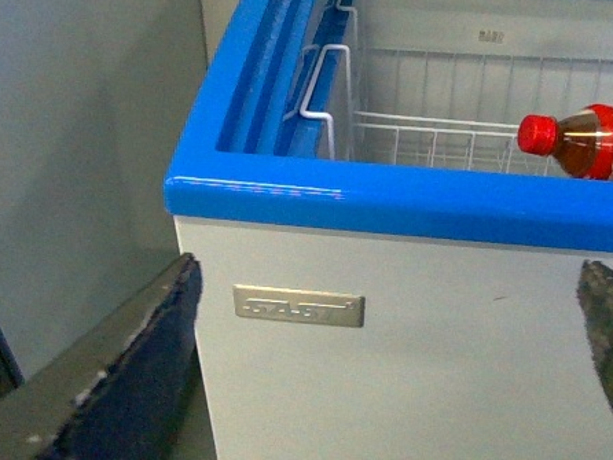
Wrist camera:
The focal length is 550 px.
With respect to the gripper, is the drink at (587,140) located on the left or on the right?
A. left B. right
B
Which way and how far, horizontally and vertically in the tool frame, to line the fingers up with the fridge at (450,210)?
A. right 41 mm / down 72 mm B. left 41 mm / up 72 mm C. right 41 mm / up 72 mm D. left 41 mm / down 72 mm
A
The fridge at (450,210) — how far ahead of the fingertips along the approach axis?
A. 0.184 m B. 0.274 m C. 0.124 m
C
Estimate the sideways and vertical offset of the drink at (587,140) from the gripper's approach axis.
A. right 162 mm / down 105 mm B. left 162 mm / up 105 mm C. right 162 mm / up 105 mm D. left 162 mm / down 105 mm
A
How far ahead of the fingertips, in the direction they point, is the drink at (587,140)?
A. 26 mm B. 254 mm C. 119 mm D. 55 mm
B
